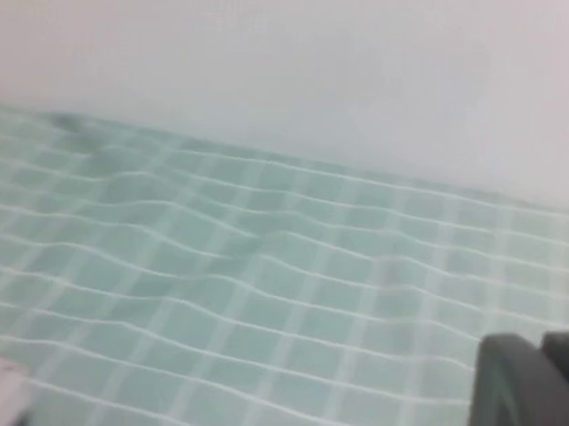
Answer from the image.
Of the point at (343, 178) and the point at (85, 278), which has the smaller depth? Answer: the point at (85, 278)
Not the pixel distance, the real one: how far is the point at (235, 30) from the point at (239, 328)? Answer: 31.9 cm
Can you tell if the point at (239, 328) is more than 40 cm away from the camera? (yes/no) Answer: yes
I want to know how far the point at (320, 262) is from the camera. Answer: 71.4 cm
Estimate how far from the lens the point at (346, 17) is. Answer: 77.0 cm
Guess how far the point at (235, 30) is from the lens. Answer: 80.6 cm
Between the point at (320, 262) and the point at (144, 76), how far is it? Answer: 29.4 cm
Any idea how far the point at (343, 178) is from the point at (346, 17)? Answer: 16.1 cm
